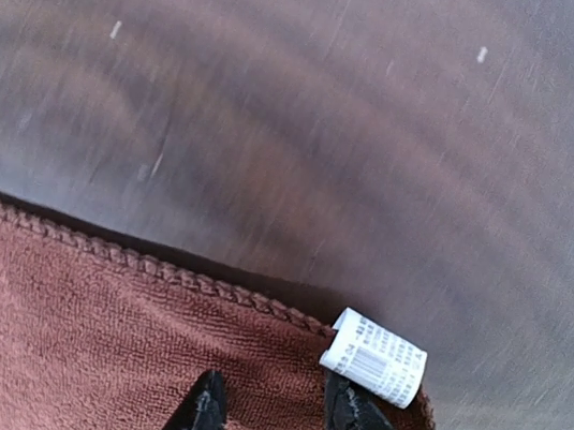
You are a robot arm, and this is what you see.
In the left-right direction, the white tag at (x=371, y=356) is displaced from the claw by 0.023 m to the right.
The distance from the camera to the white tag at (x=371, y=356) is 0.080 m.
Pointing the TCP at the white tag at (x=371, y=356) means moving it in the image up.
